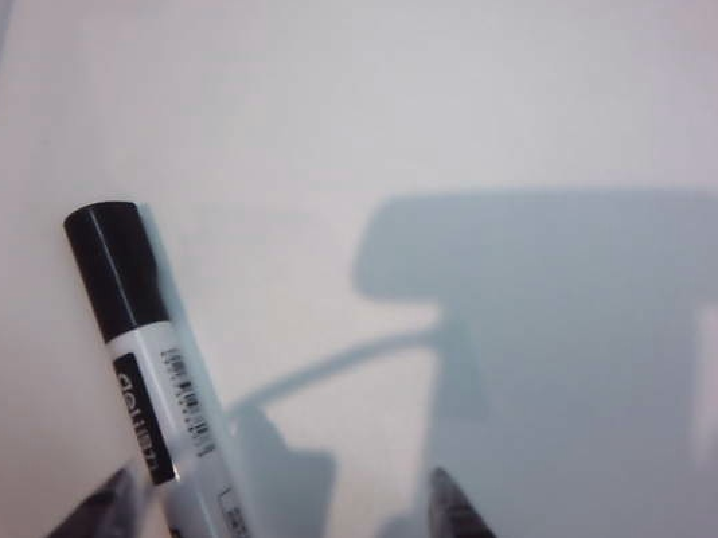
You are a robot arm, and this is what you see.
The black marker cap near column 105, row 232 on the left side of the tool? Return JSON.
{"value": true}
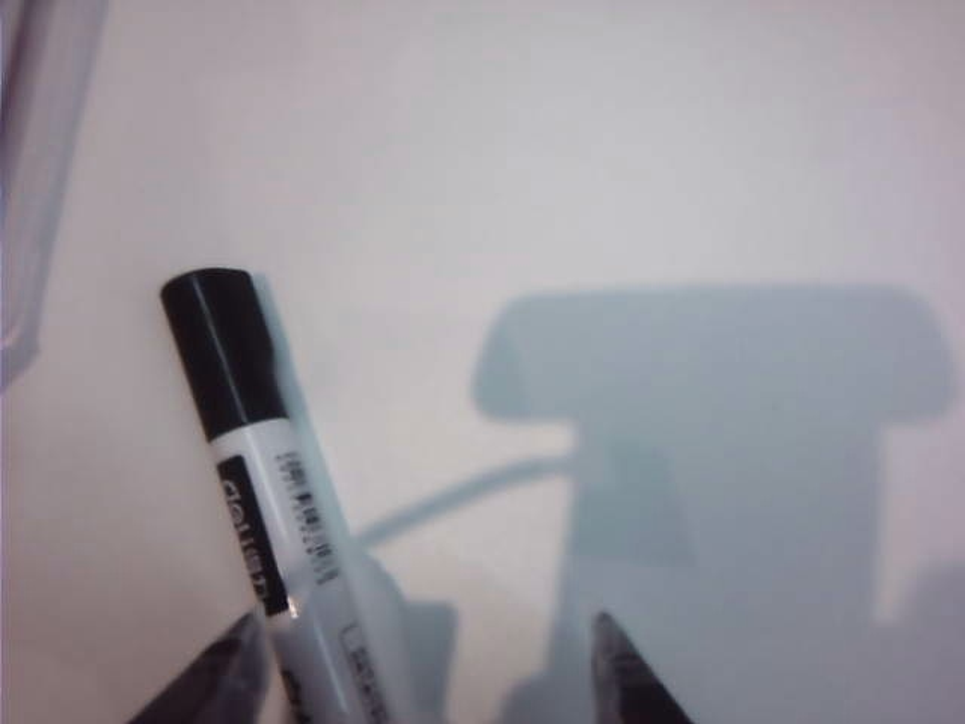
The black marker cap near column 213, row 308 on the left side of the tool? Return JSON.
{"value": true}
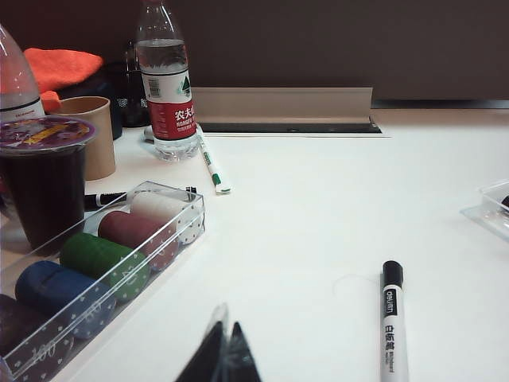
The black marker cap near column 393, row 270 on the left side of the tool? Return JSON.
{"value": false}
